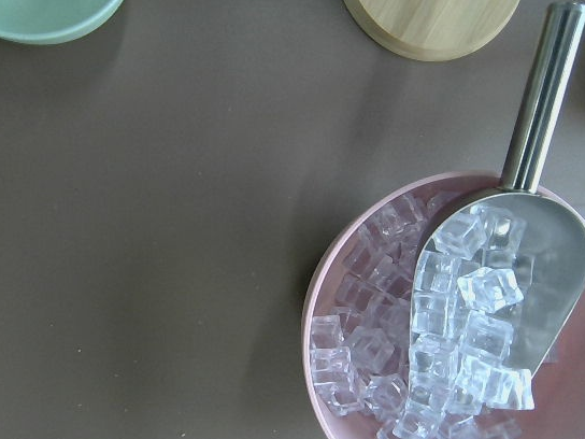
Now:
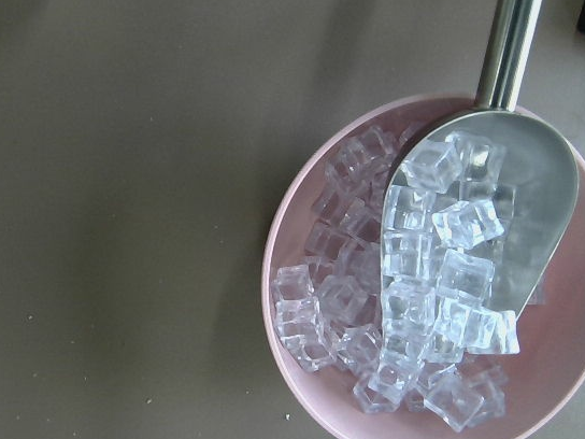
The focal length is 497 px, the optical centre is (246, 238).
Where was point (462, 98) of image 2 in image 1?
[489, 176]
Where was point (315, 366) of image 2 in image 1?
[343, 411]
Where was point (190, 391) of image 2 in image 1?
[221, 426]
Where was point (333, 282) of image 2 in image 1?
[363, 333]
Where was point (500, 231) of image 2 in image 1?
[520, 298]
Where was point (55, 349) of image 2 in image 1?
[99, 381]
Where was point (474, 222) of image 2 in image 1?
[496, 288]
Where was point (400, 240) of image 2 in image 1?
[428, 300]
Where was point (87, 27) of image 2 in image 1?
[148, 90]
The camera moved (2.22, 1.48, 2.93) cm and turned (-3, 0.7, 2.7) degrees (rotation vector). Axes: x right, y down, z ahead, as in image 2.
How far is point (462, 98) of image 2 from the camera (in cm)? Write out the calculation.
In image 1: (489, 176)
Lens distortion: small
With the camera's turn undone = (489, 176) rotated by (3, -0.7, -2.7) degrees = (480, 139)
Parallax in y = 139 - 98 = 41 px
Pixels from centre = 139 - 238 = -99 px
Depth = (focal length * move down - pixels from centre * move ahead) / parallax = (497 * 1.48 - (-99) * 2.93) / 41 = (735.56 - (-290.07)) / 41 = 1025.63 / 41 = 25.0 cm
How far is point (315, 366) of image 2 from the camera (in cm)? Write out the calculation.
In image 1: (343, 411)
Lens distortion: small
With the camera's turn undone = (343, 411) rotated by (3, -0.7, -2.7) degrees = (342, 377)
Parallax in x = 342 - 315 = 27 px
Pixels from centre = 342 - 246 = 96 px
Depth = (focal length * move right - pixels from centre * move ahead) / parallax = (497 * 2.22 - 96 * 2.93) / 27 = (1103.34 - 281.28) / 27 = 822.06 / 27 = 30.4 cm
